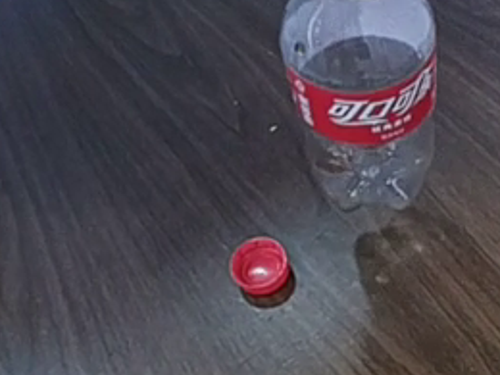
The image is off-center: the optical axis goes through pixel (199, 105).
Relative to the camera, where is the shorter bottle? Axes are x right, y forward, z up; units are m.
(0.061, 0.243, 0.002)
